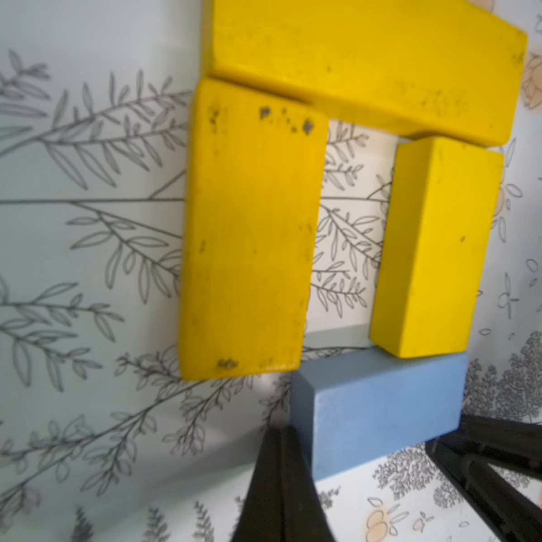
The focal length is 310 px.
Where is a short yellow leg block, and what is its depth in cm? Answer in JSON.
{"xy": [447, 174], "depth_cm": 8.5}
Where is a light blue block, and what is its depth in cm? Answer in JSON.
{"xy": [375, 403], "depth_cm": 8.9}
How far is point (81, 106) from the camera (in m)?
0.063
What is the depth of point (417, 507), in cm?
13.4
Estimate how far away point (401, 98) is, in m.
0.074
